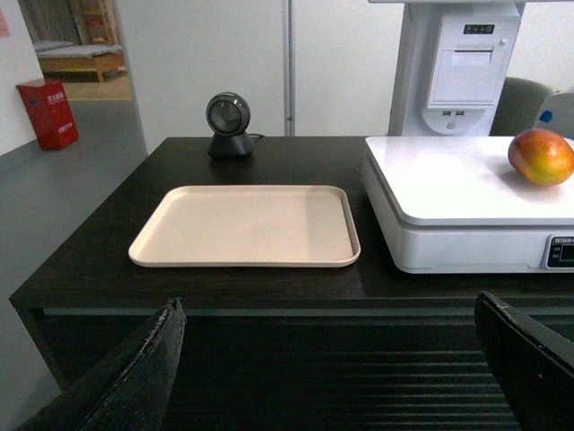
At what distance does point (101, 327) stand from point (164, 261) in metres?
0.106

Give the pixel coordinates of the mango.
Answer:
[540,156]

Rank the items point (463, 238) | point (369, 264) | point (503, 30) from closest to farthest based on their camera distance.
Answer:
1. point (463, 238)
2. point (369, 264)
3. point (503, 30)

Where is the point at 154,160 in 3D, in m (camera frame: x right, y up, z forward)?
(-0.297, 0.133, 0.761)

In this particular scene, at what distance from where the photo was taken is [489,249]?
0.394 metres

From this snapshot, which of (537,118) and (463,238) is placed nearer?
(463,238)

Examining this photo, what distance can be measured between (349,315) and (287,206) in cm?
22.6

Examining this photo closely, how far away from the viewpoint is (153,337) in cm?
8.2

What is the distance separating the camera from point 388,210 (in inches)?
17.67

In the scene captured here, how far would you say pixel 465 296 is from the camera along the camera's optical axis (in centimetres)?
40.2

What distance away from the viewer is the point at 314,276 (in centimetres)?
43.6

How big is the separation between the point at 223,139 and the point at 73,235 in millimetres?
351

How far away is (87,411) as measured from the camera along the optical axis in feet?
0.214

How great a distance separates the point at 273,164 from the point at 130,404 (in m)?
0.692

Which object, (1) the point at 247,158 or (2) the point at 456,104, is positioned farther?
(1) the point at 247,158

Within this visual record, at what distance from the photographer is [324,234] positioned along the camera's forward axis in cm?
51.0

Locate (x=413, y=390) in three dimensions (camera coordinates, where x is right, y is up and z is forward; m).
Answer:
(0.150, -0.215, 0.464)

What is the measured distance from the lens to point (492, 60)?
23.23 inches
